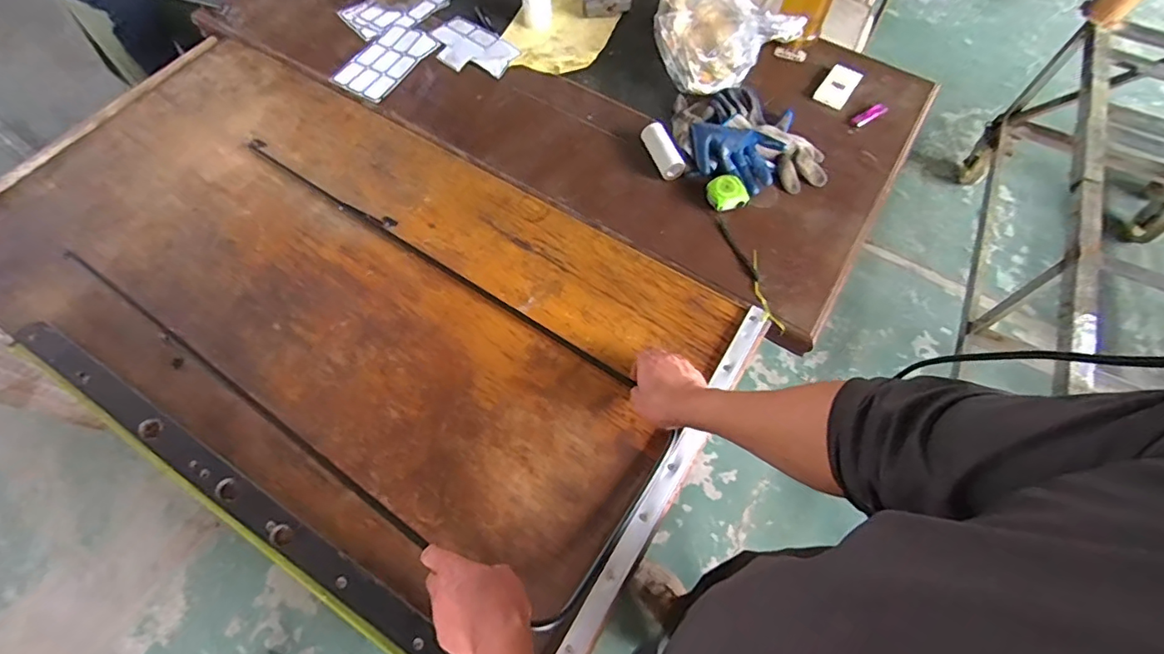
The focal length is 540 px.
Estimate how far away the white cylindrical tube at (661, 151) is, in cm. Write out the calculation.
Edge pixels: (647, 124), (678, 177)
True span ≈ 10.5 cm
Apparent span = √((678 − 647)² + (177 − 124)²) = 61 px
Depth = focal length × true span / apparent span = 540 × 10.5 / 61 = 93.0 cm
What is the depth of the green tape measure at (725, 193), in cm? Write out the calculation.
Edge pixels: (705, 197), (750, 197)
True span ≈ 7.4 cm
Apparent span = 750 − 705 = 45 px
Depth = focal length × true span / apparent span = 540 × 7.4 / 45 = 88.8 cm
